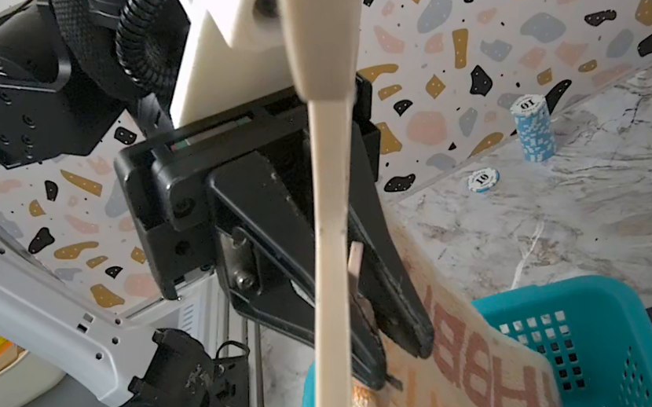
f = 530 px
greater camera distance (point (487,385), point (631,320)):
Point (631,320)
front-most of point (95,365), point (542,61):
Point (95,365)
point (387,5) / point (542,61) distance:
234 mm
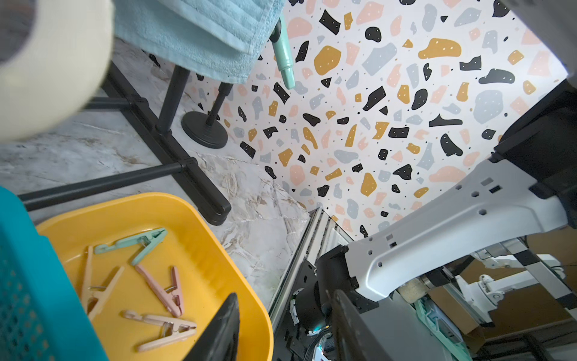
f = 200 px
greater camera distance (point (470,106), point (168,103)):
Point (470,106)
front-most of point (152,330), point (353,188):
Point (152,330)
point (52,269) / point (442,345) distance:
854 mm
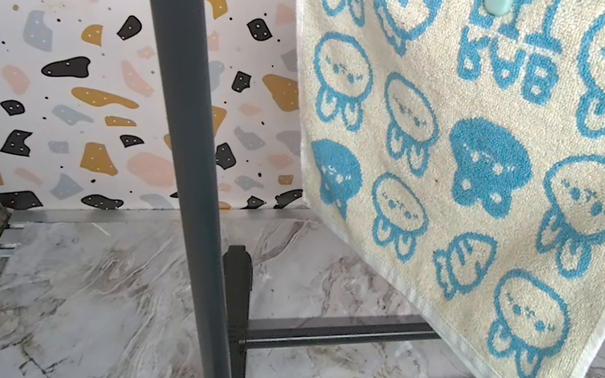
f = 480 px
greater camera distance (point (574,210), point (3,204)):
Point (3,204)
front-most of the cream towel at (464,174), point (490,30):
Point (490,30)
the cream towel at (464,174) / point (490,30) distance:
86 mm
